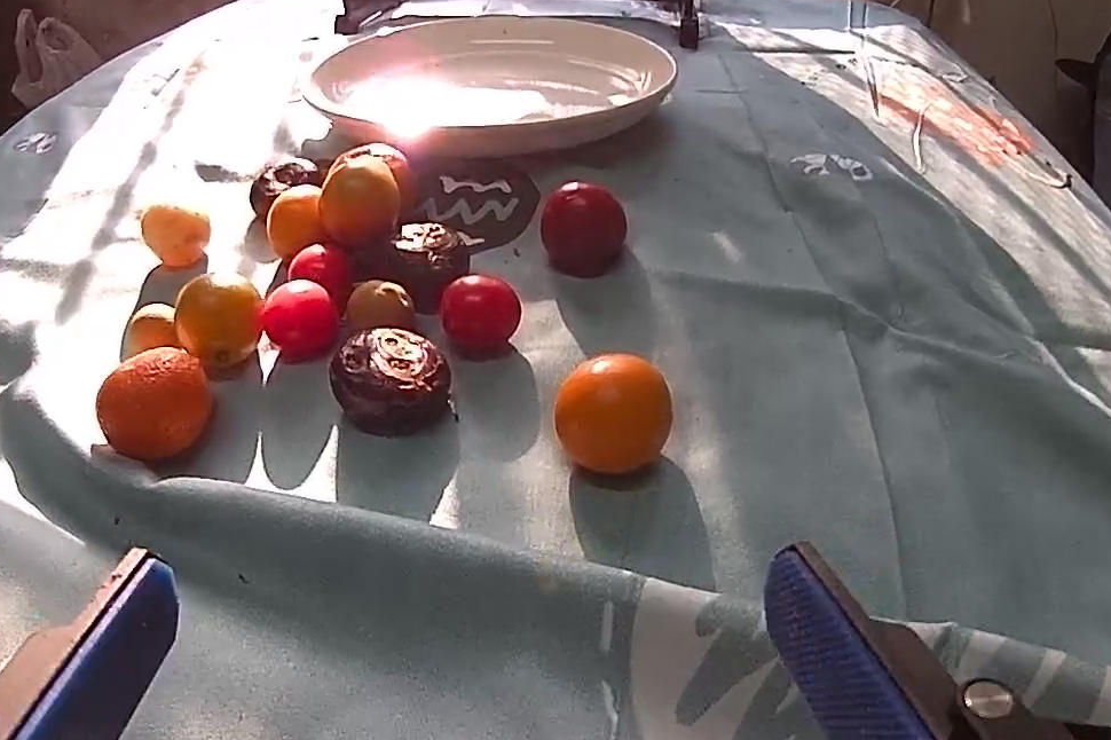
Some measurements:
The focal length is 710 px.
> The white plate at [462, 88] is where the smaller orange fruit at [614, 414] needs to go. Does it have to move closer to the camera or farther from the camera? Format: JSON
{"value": "farther"}
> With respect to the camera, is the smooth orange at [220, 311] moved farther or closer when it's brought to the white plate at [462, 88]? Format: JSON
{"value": "farther"}
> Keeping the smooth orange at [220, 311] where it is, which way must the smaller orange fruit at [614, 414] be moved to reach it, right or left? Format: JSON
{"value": "left"}
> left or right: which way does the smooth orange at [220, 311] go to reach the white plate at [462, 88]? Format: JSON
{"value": "right"}
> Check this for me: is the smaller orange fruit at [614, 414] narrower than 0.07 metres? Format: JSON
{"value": true}
